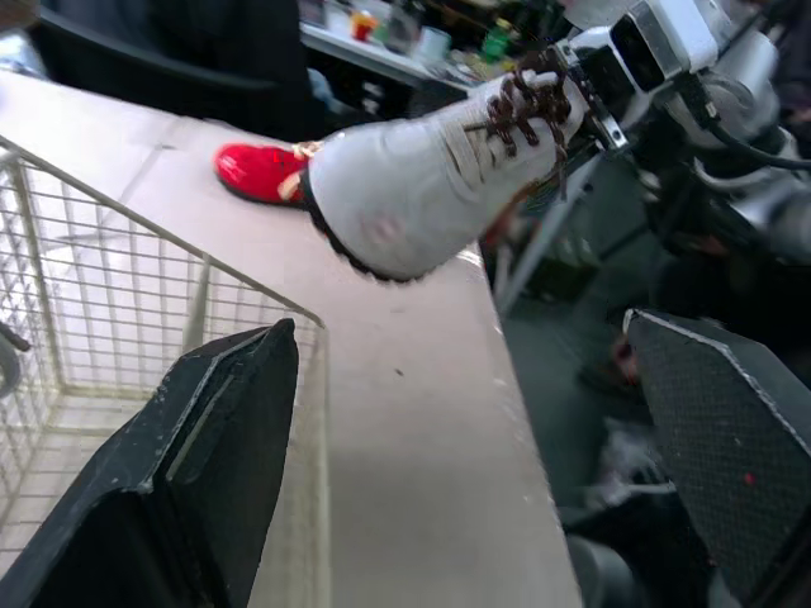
If a sideways scanning beam hits the small red shoe at (260, 174) after the small white shoe at (401, 193), is it travelling toward the right or left? left
Which direction should a lid resting on the small red shoe at (260, 174) be shifted in the image to cover the small white shoe at (401, 193) instead, right or left? right
